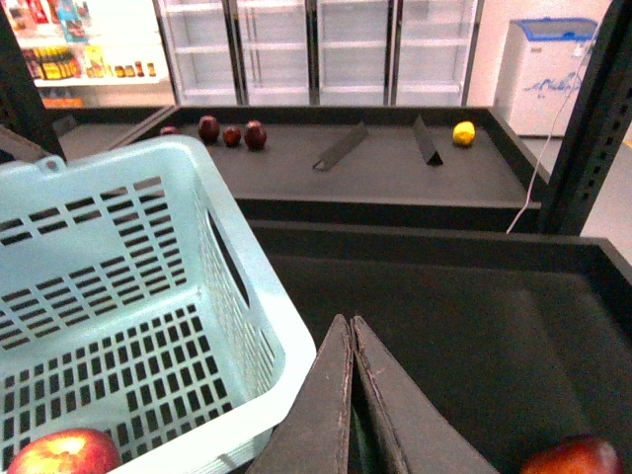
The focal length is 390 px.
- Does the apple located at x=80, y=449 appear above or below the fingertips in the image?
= below
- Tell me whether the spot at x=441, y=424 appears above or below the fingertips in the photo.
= below
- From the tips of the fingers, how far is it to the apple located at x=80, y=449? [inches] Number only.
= 12.4
